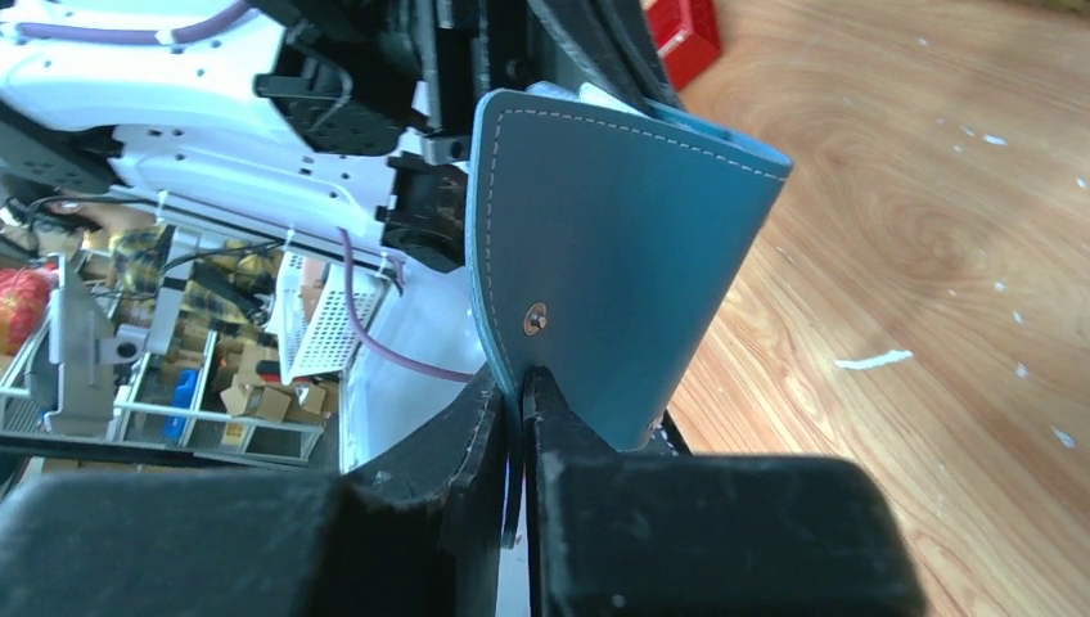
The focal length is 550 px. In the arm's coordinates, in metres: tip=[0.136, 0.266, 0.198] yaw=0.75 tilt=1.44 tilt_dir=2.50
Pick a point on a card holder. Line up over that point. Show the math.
Card holder: at (618, 199)
Spot straight below the gripper: (862, 456)
Gap right in the picture ≈ 0.044 m, ignoring height (the point only appears left of the landing spot because of the viewpoint)
Gap up in the picture ≈ 0.028 m
Picture right, in the arm's axes = (cos(yaw), sin(yaw)) = (cos(0.75), sin(0.75)) = (0.732, 0.682)
Picture up, in the arm's axes = (-sin(yaw), cos(yaw)) = (-0.682, 0.732)
Move = gap right · picture right + gap up · picture up = 0.044 · (0.732, 0.682) + 0.028 · (-0.682, 0.732) = (0.013, 0.051) m
New position = tip + move = (0.136, 0.266) + (0.013, 0.051) = (0.149, 0.317) m
Distance to move = √(0.013² + 0.051²) = 0.053 m
Lined up to begin with (within 0.02 m)? 0.053 ≥ 0.02, so no
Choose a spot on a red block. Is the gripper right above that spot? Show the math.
Red block: at (683, 25)
Spot straight below the gripper: (862, 456)
Gap right in the picture ≈ -0.031 m
Gap up in the picture ≈ 0.308 m
Picture right, in the arm's axes = (cos(yaw), sin(yaw)) = (cos(0.75), sin(0.75)) = (0.732, 0.682)
Picture up, in the arm's axes = (-sin(yaw), cos(yaw)) = (-0.682, 0.732)
Move = gap right · picture right + gap up · picture up = -0.031 · (0.732, 0.682) + 0.308 · (-0.682, 0.732) = (-0.233, 0.204) m
New position = tip + move = (0.136, 0.266) + (-0.233, 0.204) = (-0.097, 0.470) m
Distance to move = √((-0.233)² + 0.204²) = 0.310 m
Lined up (within 0.02 m)? 0.310 ≥ 0.02, so no
